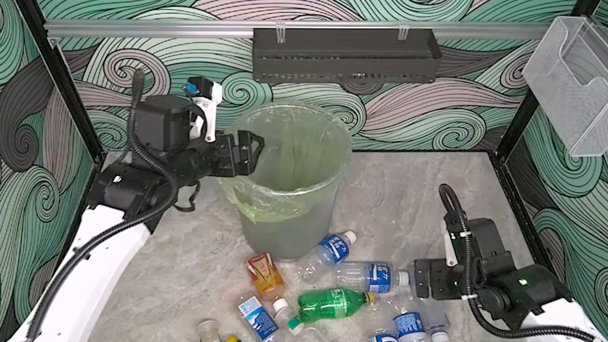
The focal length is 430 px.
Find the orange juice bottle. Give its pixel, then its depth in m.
(260, 267), 0.934 m
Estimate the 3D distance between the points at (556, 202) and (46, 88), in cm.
127.0
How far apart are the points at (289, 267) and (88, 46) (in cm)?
71.0
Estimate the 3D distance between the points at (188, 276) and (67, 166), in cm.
44.9
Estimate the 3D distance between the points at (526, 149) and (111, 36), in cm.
111.1
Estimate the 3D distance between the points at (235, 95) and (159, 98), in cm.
60.4
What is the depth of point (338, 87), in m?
1.12
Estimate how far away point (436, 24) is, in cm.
96.9
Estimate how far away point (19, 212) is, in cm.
91.9
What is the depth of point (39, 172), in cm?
99.1
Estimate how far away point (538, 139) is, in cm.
111.3
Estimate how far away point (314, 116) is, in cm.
92.7
